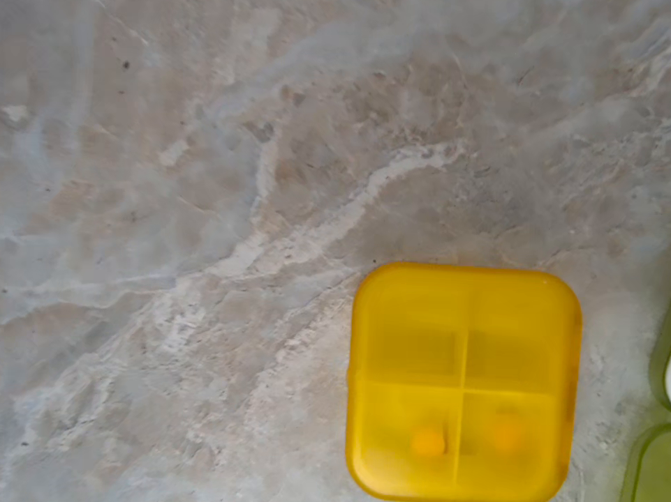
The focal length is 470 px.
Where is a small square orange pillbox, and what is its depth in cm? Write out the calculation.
Position in the image: (463, 385)
Edge pixels: (347, 378), (576, 394)
Size in the image = √((576 − 347)² + (394 − 378)²) = 230 px
Physical size ≈ 7.4 cm
Distance from the camera = focal length × physical size / size in the image = 470 × 7.4 / 230 = 15.1 cm
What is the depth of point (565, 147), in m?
0.17
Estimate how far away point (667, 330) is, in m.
0.17
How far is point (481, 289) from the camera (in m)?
0.15
